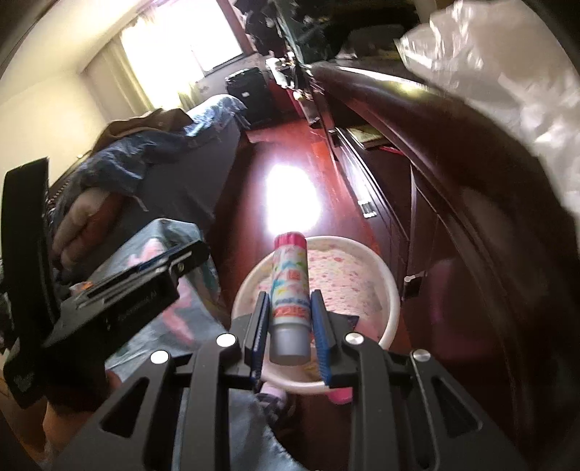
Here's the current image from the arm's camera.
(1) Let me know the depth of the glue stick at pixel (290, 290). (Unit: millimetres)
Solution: 113 mm.
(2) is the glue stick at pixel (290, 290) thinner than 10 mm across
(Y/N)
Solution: N.
